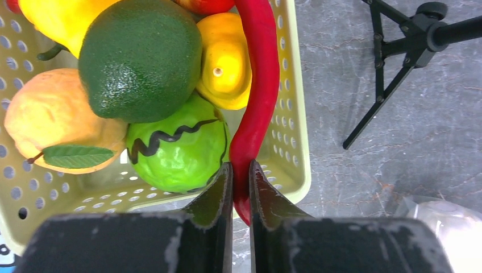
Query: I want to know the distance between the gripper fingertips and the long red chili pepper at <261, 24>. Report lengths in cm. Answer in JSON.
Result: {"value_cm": 8.0}
